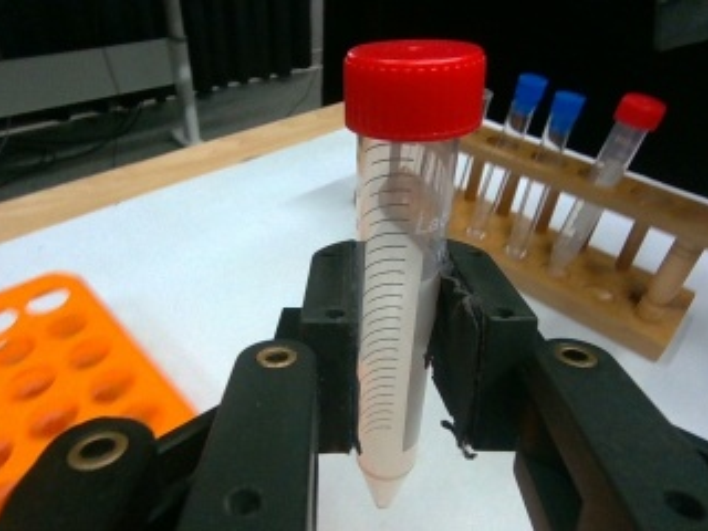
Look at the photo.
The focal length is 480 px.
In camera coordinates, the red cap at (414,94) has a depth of 6.1 cm.
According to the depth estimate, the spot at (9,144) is 176.7 cm from the camera.
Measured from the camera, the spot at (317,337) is 7.1 cm away.
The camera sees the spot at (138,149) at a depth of 181.5 cm.
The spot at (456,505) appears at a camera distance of 20.7 cm.
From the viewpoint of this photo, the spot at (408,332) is 8.5 cm away.
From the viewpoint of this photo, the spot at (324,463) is 21.9 cm away.
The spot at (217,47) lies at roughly 219.3 cm from the camera.
